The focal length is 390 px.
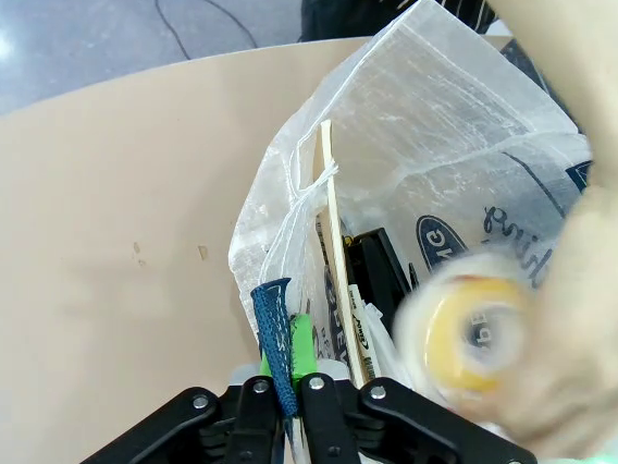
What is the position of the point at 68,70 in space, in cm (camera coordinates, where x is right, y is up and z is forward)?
(-90.0, 61.4, 119.9)

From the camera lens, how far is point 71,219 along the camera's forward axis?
31.2 cm

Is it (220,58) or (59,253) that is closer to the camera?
(59,253)

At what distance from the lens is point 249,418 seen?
93 millimetres

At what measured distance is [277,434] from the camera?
0.090 meters

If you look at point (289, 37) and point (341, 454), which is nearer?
point (341, 454)

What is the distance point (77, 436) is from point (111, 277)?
0.494ft

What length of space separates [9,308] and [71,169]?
14.2 centimetres

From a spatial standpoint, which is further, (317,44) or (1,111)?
(1,111)

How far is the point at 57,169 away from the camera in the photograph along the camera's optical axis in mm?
315

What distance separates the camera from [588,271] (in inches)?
4.69

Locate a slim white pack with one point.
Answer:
[358, 320]

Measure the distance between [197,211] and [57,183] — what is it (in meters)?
0.140

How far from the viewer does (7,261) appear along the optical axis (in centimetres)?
28.9

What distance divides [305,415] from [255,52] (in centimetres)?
37.4

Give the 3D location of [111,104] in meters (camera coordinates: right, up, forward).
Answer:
(-0.192, 0.126, 0.337)

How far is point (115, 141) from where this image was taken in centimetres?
33.3

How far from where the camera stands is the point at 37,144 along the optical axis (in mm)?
313
